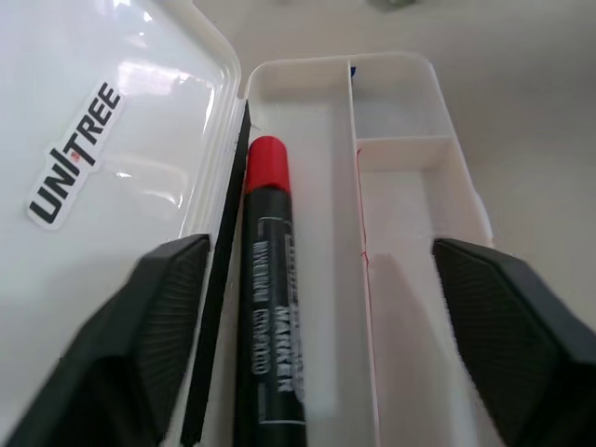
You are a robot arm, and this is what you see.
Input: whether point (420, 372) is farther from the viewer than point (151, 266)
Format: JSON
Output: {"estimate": true}
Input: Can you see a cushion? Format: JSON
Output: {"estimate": false}
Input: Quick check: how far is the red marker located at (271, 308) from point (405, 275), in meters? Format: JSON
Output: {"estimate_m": 0.047}
